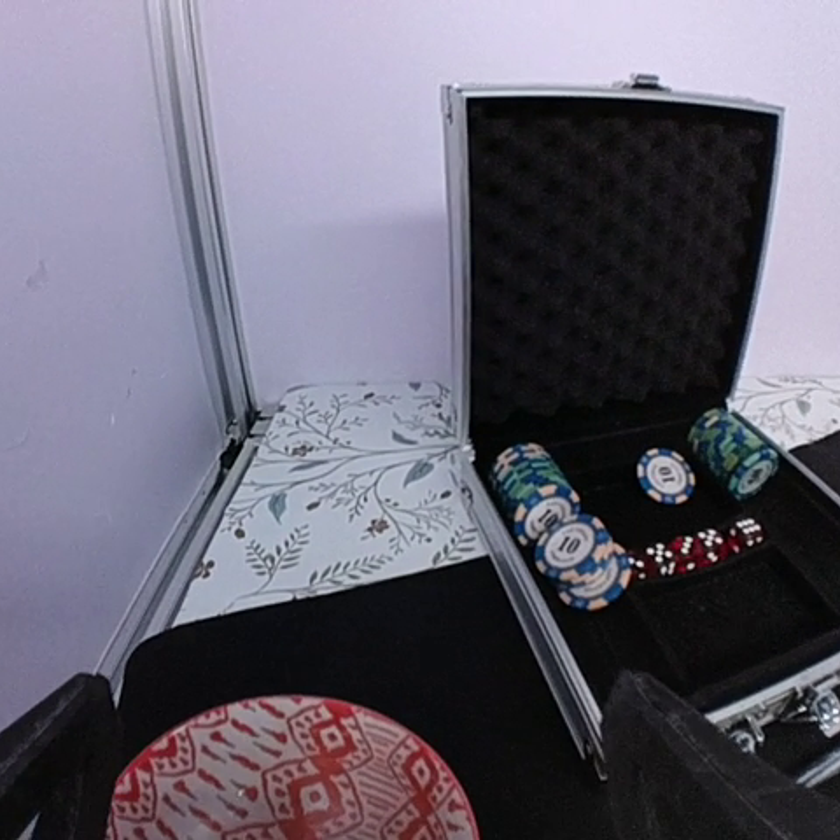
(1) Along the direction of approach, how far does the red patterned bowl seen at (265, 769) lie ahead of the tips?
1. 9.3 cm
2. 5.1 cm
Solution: 2
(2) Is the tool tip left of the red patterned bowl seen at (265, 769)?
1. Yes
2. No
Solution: 2
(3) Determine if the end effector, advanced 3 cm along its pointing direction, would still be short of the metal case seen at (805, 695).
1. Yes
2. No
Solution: 1
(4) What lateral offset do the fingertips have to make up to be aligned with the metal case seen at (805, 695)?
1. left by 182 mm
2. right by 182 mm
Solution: 2
